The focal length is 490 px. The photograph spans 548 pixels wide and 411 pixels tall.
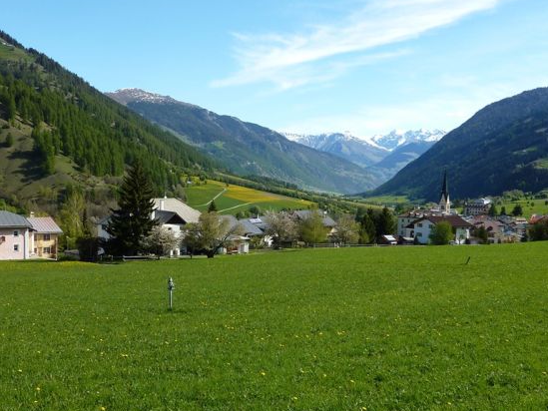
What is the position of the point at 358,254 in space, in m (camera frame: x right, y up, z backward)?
(11.39, -6.78, -66.97)

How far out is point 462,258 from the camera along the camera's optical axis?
53983 millimetres

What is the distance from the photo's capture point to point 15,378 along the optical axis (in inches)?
489

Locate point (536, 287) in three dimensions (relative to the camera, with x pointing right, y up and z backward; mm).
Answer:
(14073, -4475, -27334)

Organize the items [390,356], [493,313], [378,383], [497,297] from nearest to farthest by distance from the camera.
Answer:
[378,383], [390,356], [493,313], [497,297]

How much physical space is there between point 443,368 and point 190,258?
63.7 metres

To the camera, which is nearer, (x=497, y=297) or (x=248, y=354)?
(x=248, y=354)

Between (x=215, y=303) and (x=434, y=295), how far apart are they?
1175 cm

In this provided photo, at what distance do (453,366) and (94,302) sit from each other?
66.1 ft

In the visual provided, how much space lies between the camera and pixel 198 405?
10.5 metres

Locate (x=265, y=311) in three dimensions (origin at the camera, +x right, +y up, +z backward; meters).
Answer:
(-0.45, -5.04, -22.86)

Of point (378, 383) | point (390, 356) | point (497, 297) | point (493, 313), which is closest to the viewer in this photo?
point (378, 383)

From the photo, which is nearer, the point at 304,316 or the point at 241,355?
the point at 241,355

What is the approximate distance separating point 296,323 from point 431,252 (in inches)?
1969

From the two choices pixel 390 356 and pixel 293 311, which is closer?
pixel 390 356

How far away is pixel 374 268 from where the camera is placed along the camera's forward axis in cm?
4383

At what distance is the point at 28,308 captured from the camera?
24942 millimetres

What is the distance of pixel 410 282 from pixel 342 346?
18.9 meters

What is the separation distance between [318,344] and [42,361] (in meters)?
8.70

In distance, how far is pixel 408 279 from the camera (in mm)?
35007

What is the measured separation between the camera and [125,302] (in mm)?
26474

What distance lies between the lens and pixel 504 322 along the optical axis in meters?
18.6

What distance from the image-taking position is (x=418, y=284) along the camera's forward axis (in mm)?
31999
